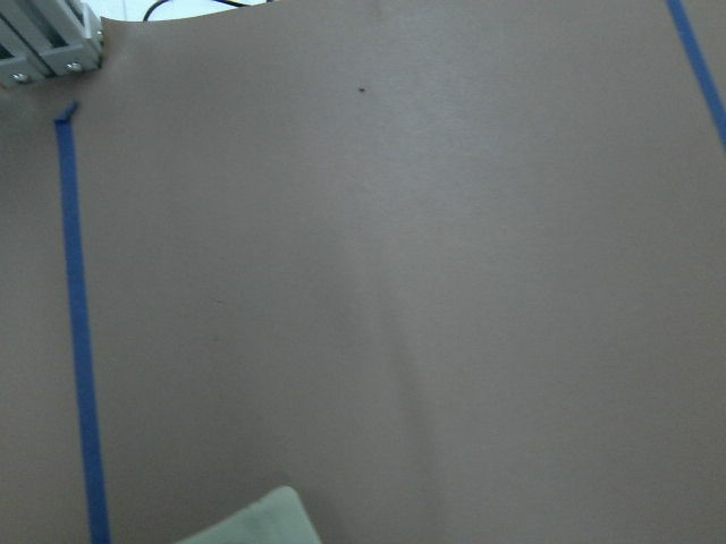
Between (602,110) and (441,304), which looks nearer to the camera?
(441,304)

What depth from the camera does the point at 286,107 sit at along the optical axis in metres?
0.330

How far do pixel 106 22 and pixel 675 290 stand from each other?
38.8cm

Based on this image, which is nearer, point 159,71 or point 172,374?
point 172,374

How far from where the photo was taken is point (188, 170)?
12.53 inches

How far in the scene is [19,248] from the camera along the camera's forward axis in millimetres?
306

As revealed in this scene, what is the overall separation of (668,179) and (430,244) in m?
0.151

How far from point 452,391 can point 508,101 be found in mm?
184

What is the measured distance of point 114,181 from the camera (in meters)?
0.317

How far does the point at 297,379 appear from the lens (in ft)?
0.940

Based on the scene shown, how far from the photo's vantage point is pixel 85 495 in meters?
0.271

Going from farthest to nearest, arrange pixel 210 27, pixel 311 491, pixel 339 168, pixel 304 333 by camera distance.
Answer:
pixel 210 27 → pixel 339 168 → pixel 304 333 → pixel 311 491

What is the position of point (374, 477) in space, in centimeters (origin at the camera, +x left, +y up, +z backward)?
(-0.5, -10.8, -27.3)

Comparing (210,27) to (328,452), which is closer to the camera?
(328,452)

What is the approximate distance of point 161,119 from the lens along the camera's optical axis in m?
0.327

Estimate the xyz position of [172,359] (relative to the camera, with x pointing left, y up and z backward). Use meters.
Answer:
(0.106, -0.049, -0.290)

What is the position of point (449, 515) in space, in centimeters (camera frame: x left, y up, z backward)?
(-4.4, -12.6, -26.9)

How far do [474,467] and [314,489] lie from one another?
0.276ft

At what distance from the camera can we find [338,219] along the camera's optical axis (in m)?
0.310

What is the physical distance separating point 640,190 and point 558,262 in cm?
7.0

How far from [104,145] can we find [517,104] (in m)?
0.258

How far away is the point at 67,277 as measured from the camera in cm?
30.2

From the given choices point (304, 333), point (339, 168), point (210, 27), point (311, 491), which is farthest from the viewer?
point (210, 27)
